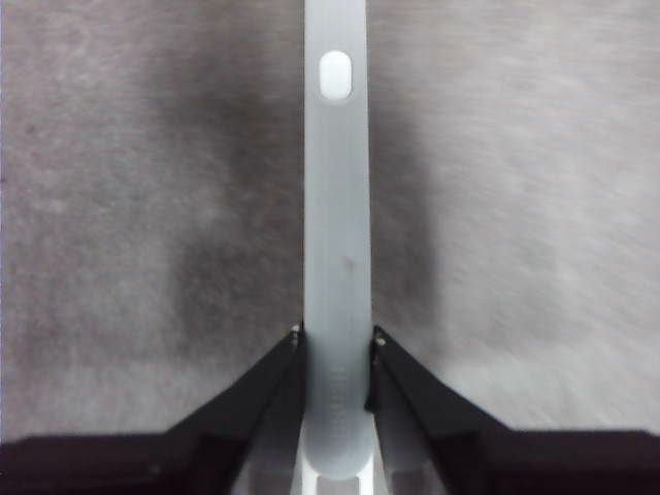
The handle at (337, 237) appears at a camera distance of 4.7 inches.
The camera depth at pixel (542, 139) is 7.7 inches.
From the viewpoint of this photo, pixel (255, 34) is 7.1 inches away.
The camera's distance to pixel (114, 374) comes out to 6.0 inches.
The camera sees pixel (415, 32) at a depth of 7.6 inches.
Straight-line distance, pixel (255, 180) to the handle at (337, 237): 2.5 inches.
Looking through the camera, pixel (456, 121) is about 7.5 inches away.
